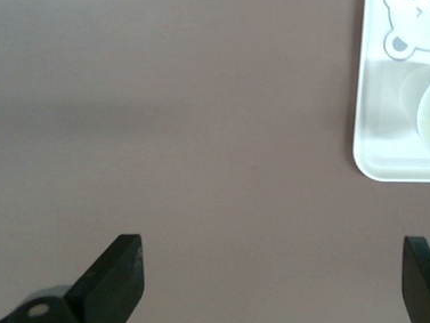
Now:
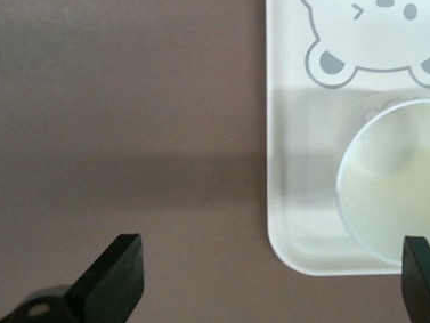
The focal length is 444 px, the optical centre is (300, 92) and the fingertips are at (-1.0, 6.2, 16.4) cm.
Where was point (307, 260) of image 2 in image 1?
[377, 172]
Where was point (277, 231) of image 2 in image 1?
[358, 152]
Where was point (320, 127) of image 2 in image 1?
[389, 85]
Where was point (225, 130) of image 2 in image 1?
[328, 85]
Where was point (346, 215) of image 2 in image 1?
[419, 132]
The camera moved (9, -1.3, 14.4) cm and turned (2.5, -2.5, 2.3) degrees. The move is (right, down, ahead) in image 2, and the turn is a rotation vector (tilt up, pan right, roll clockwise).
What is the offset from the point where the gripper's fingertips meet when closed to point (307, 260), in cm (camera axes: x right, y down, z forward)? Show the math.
Match in image 1: (377, 172)
Lens distortion: small
With the camera's turn undone = (377, 172) rotated by (-2.5, 2.5, -2.3) degrees = (401, 189)
Shift in x = 401 − 307 = 94 px
Pixels from centre = 401 − 300 = 101 px
Depth = (focal length × move right − pixels from centre × move ahead) ÷ shift = (444 × 9 − 101 × 14.4) ÷ 94 = (3996 − 1454.4) ÷ 94 = 2541.6 ÷ 94 = 27.0 cm
Right of the camera = (x − centre x) × depth ÷ focal length = (307 − 300) × 27.0 ÷ 444 = 0.4 cm
Down from the camera = (y − centre y) × depth ÷ focal length = (260 − 92) × 27.0 ÷ 444 = 10.2 cm
From the fingertips = (right, down, depth) − fingertips = (0.4, 10.2, 27.0) − (-1.0, 6.2, 16.4) = (1.4, 4.0, 10.6) cm
Would the fingertips close on that exact spot? no
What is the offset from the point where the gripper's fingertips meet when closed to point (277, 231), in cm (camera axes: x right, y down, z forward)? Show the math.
Match in image 1: (358, 152)
Lens distortion: small
With the camera's turn undone = (358, 152) rotated by (-2.5, 2.5, -2.3) degrees = (381, 170)
Shift in x = 381 − 277 = 104 px
Pixels from centre = 381 − 300 = 81 px
Depth = (focal length × move right − pixels from centre × move ahead) ÷ shift = (444 × 9 − 81 × 14.4) ÷ 104 = (3996 − 1166.4) ÷ 104 = 2829.6 ÷ 104 = 27.2 cm
Right of the camera = (x − centre x) × depth ÷ focal length = (277 − 300) × 27.2 ÷ 444 = -1.4 cm
Down from the camera = (y − centre y) × depth ÷ focal length = (231 − 92) × 27.2 ÷ 444 = 8.5 cm
From the fingertips = (right, down, depth) − fingertips = (-1.4, 8.5, 27.2) − (-1.0, 6.2, 16.4) = (-0.4, 2.3, 10.8) cm
Would the fingertips close on that exact spot? no
